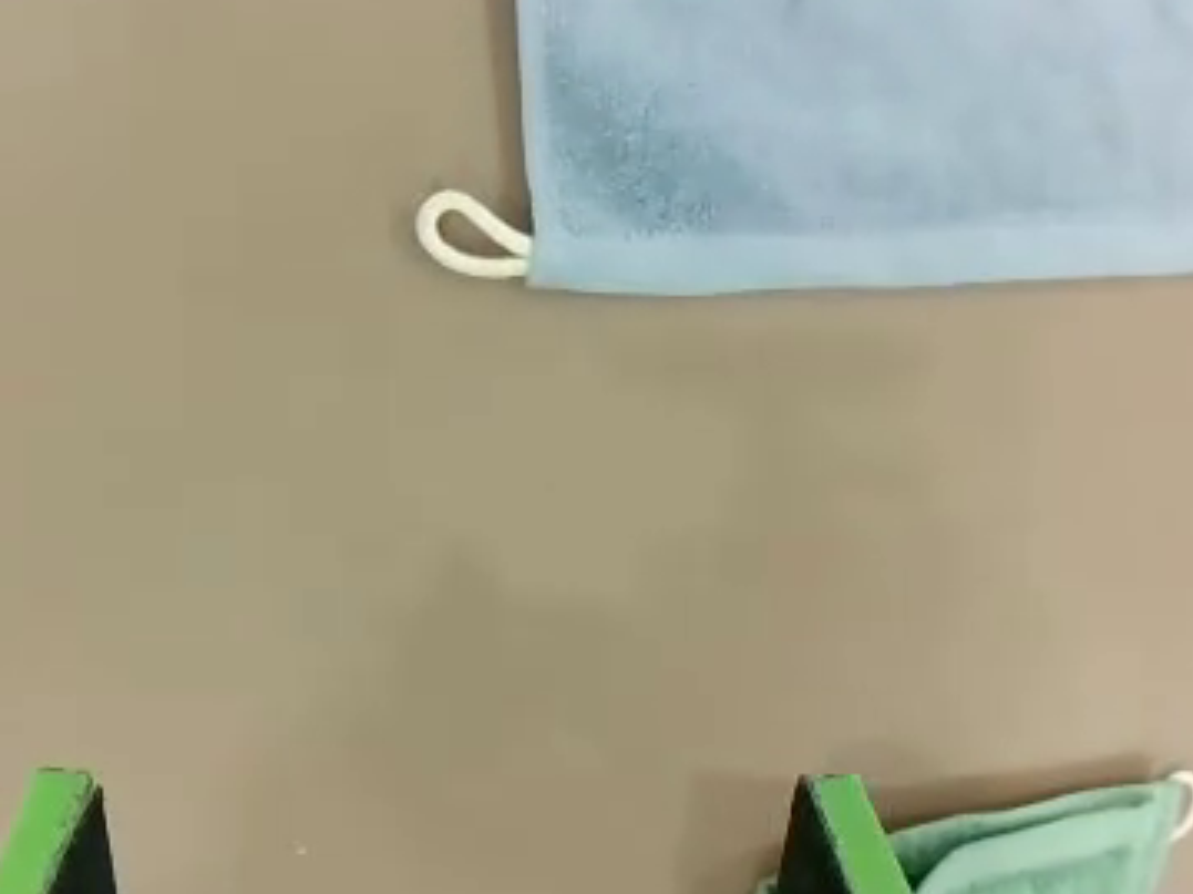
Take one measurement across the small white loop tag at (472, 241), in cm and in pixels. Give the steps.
Physical size ~ 3.4 cm
Opposite edges: (421, 206), (524, 278)
Apparent size = sqrt((524 - 421)**2 + (278 - 206)**2) = 126 px
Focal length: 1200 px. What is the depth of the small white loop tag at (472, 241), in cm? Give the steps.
Depth = focal length * physical size / apparent size = 1200 * 3.4 / 126 = 32.4 cm
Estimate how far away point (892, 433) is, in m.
0.347
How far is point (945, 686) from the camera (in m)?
0.373
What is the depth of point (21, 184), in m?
0.294
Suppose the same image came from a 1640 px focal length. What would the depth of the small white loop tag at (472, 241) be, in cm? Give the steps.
Depth = focal length * physical size / apparent size = 1640 * 3.4 / 126 = 44.3 cm
